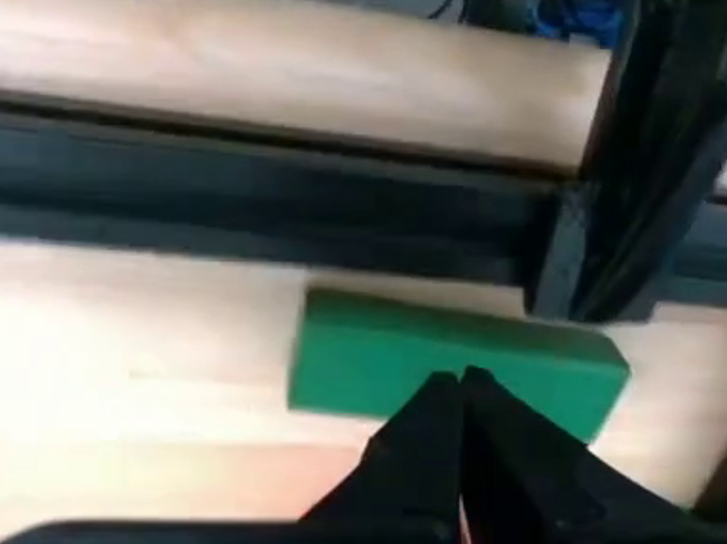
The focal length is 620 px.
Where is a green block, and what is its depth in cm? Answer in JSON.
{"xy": [374, 342], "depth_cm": 12.6}
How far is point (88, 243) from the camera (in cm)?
10.1
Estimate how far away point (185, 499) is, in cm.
16.2
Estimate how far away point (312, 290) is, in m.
0.13
